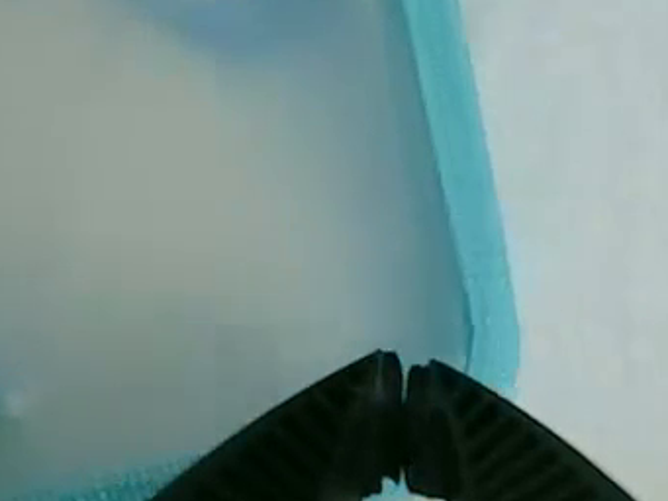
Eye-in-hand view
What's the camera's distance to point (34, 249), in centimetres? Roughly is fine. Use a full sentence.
Measured from the camera, point (34, 249) is 18 cm away.
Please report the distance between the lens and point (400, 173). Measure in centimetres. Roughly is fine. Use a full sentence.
The depth of point (400, 173) is 19 cm.
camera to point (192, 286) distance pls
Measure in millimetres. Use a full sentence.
Measured from the camera, point (192, 286) is 181 mm away.
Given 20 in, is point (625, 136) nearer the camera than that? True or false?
True
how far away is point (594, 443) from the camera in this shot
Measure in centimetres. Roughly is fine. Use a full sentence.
The depth of point (594, 443) is 17 cm.
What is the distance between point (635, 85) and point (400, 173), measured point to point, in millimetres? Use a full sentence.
The actual distance between point (635, 85) and point (400, 173) is close to 57 mm.
